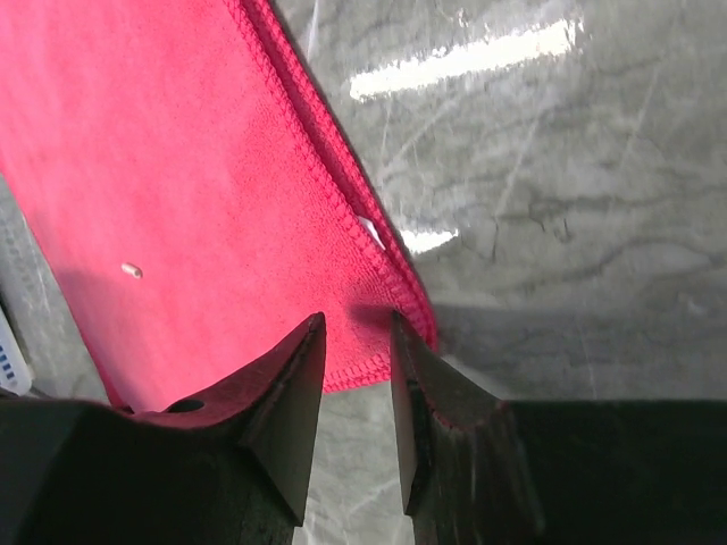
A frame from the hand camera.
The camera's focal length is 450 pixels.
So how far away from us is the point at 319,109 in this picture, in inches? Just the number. 5.6
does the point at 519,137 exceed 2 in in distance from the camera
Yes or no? Yes
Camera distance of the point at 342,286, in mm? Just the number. 158
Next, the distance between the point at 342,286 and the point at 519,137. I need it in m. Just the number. 0.077
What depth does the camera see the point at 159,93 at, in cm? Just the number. 18.2
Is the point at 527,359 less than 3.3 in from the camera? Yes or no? No
